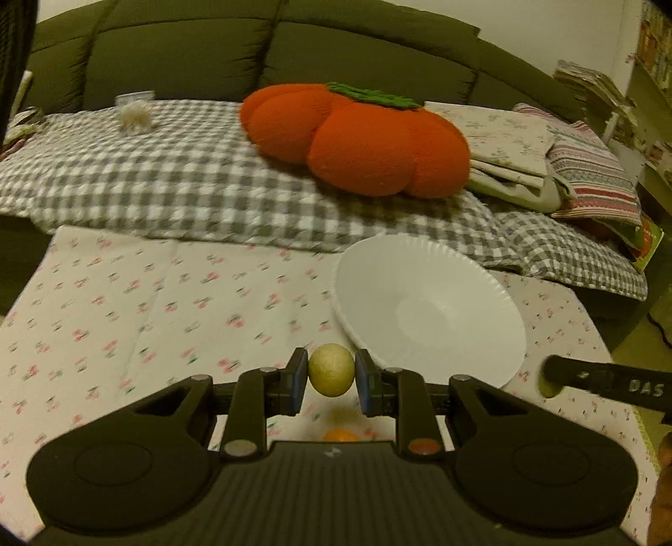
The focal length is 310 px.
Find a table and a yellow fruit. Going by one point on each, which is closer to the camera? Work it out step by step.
Table: pixel (126, 303), depth ≈ 26.4 cm
Yellow fruit: pixel (331, 370), depth ≈ 14.0 cm
Depths: 14.0 < 26.4
Closer to the camera: yellow fruit
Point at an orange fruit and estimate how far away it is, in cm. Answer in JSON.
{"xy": [339, 435], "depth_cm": 19.7}
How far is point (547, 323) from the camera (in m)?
0.367
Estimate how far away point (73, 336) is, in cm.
21.8
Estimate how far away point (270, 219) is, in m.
0.355
